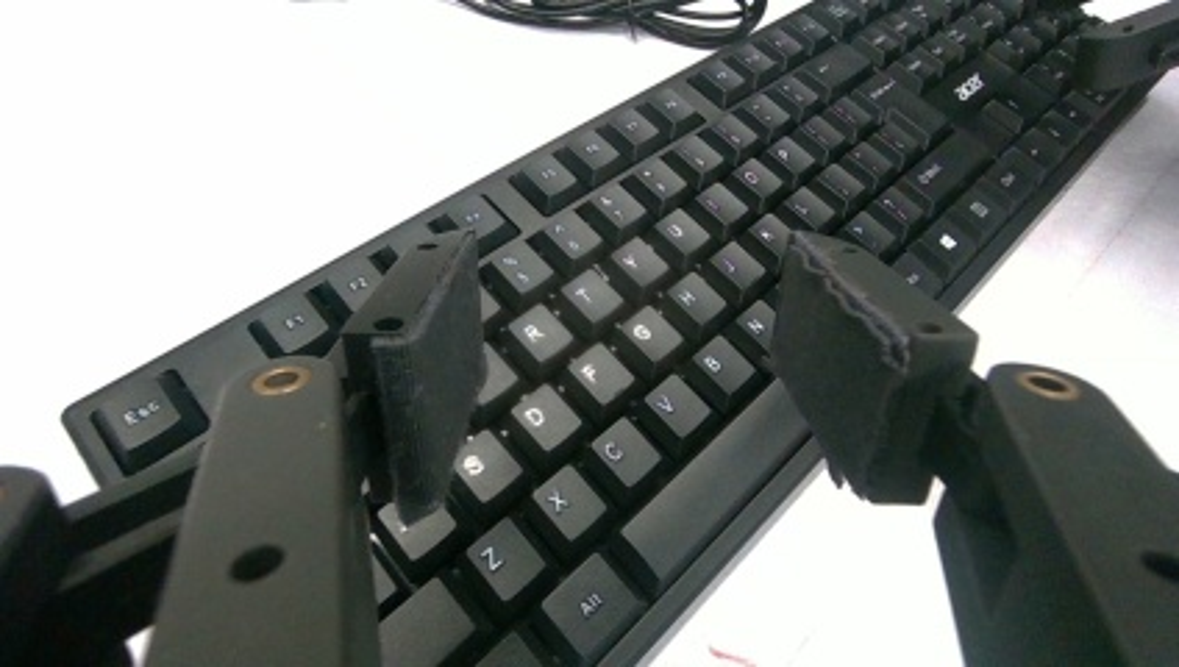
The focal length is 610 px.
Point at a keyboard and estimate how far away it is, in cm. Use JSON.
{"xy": [891, 126], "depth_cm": 22.3}
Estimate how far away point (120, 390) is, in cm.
13.9
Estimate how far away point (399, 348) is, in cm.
7.6
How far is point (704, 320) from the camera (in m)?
0.169
